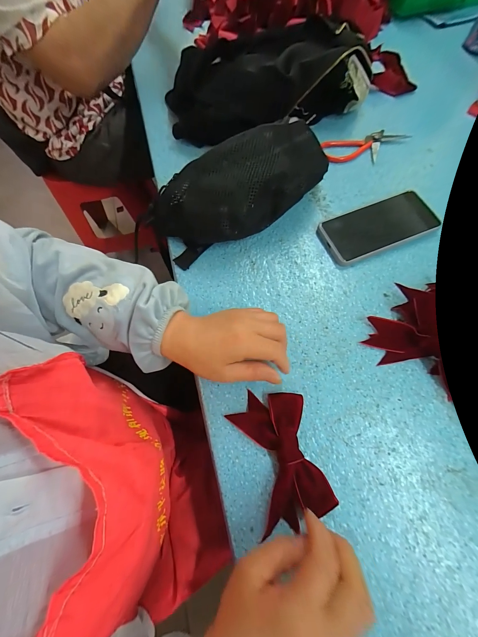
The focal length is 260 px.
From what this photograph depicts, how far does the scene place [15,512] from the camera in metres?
0.152

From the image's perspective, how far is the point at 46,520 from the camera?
0.164m

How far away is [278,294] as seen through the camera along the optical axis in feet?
1.143

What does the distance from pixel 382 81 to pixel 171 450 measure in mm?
738

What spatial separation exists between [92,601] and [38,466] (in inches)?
3.60

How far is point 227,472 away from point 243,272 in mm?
246

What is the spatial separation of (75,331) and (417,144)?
0.610 metres

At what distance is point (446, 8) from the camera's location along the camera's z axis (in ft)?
1.888

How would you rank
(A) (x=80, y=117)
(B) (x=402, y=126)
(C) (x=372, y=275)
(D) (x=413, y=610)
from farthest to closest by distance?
(A) (x=80, y=117), (B) (x=402, y=126), (C) (x=372, y=275), (D) (x=413, y=610)

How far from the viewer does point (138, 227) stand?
87.6 cm

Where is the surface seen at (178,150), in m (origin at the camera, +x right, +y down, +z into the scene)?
(-0.106, -0.296, 0.453)

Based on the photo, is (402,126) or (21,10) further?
(402,126)

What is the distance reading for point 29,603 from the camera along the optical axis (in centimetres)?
14.4

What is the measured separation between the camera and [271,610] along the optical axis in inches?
6.78

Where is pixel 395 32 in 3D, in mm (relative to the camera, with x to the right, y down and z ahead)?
(345, -632, 568)

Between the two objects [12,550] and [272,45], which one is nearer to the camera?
[12,550]

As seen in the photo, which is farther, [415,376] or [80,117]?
[80,117]

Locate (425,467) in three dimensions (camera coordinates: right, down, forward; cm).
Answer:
(19.5, 15.6, 26.9)

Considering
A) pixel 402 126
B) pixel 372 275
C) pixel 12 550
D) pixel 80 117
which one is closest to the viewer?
pixel 12 550

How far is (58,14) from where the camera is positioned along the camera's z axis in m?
0.375

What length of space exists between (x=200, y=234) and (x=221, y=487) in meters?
0.303

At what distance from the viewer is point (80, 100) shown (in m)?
0.588

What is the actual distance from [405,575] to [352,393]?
16.3cm
